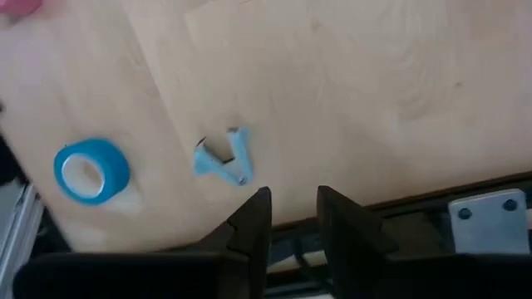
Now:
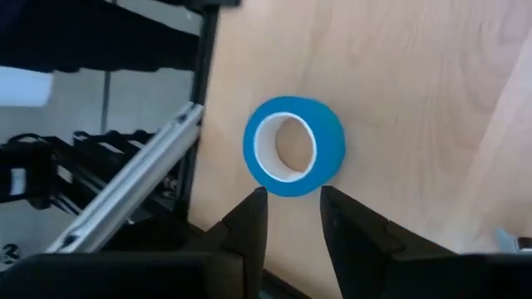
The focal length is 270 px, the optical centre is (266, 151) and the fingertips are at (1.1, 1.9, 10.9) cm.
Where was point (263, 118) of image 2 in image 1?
[60, 166]
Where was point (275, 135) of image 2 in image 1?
[81, 168]
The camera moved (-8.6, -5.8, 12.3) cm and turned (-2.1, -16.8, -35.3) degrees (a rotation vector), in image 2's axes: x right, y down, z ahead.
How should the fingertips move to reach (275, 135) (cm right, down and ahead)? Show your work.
Same point in image 1: (81, 168)
Lens distortion: small
Corrected for the turn = (81, 168) rotated by (2.1, 16.8, 35.3) degrees = (199, 83)
Parallax in x = 199 - 275 = -76 px
Pixels from centre = 199 - 266 = -67 px
Depth = (focal length * move right - pixels from centre * move ahead) / parallax = (270 * (-8.6) - (-67) * 12.3) / (-76) = (-2322 - (-824.1)) / (-76) = -1497.9 / (-76) = 19.7 cm
Right of the camera = (x - centre x) * depth / focal length = (275 - 266) * 19.7 / 270 = 0.7 cm
Down from the camera = (y - centre y) * depth / focal length = (135 - 151) * 19.7 / 270 = -1.2 cm
Offset = (right, down, depth) - fingertips = (0.7, -1.2, 19.7) - (1.1, 1.9, 10.9) = (-0.4, -3.1, 8.8) cm
Between the fingers? no
